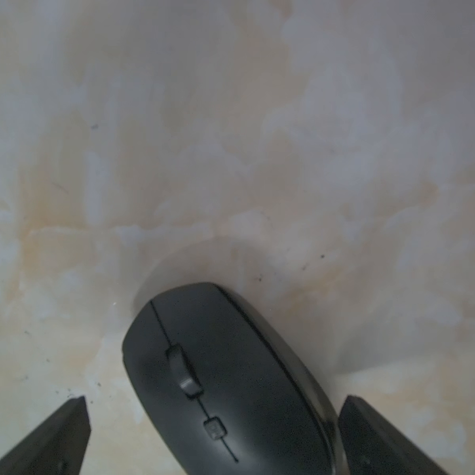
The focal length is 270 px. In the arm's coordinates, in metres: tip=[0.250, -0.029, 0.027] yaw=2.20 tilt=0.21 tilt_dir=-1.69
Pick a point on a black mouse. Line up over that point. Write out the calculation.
Black mouse: at (225, 382)
Where the gripper would land: (218, 402)
Error right in the picture ≈ 0.003 m
Error up in the picture ≈ 0.014 m
Picture right, in the arm's axes = (cos(yaw), sin(yaw)) = (cos(2.20), sin(2.20)) = (-0.589, 0.808)
Picture up, in the arm's axes = (-sin(yaw), cos(yaw)) = (-0.808, -0.589)
Move = error right * picture right + error up * picture up = 0.003 * (-0.589, 0.808) + 0.014 * (-0.808, -0.589) = (-0.013, -0.006) m
Goal = tip + move = (0.250, -0.029) + (-0.013, -0.006) = (0.237, -0.035) m
Length of the move = sqrt((-0.013)^2 + (-0.006)^2) = 0.014 m
Already lined up (within 0.02 m)? 0.014 < 0.02, so yes
